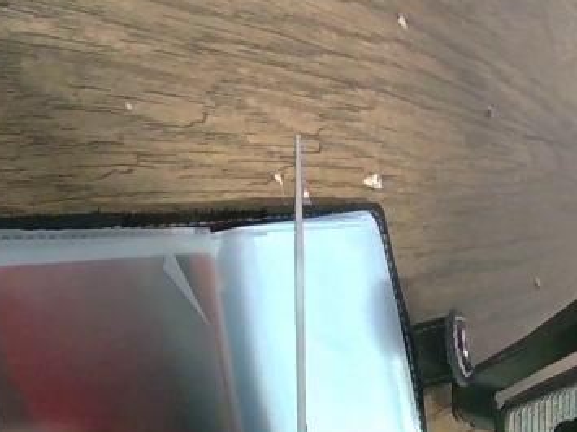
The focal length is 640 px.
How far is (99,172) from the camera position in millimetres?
133

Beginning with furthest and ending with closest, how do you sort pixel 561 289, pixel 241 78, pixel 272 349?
pixel 561 289
pixel 241 78
pixel 272 349

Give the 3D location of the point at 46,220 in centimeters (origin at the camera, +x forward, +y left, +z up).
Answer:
(12.1, 4.6, -0.1)

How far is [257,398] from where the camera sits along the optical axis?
0.444ft

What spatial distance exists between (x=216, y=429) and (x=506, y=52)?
0.27 meters

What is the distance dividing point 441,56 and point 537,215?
0.11 m

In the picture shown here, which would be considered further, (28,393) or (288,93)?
(288,93)

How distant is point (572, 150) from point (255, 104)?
284 millimetres

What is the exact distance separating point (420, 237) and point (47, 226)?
141 mm

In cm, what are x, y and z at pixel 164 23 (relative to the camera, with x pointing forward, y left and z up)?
(15.6, 2.9, 4.5)

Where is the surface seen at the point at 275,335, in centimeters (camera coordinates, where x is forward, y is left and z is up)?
(14.4, 0.3, -2.7)

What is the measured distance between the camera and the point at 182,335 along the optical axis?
0.12m

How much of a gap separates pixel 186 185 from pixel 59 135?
3.2cm

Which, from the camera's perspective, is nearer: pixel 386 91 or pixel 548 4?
pixel 386 91

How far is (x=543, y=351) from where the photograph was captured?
0.21 m

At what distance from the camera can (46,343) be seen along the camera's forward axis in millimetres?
101

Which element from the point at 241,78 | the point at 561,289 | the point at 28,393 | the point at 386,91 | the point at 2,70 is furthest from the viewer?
the point at 561,289

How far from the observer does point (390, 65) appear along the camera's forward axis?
0.24 m

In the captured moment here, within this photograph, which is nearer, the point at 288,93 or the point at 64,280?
the point at 64,280

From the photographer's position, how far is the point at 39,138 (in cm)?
12.4

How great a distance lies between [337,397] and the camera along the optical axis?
0.512 feet

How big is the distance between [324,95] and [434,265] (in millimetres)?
77

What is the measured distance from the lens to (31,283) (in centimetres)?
10.1
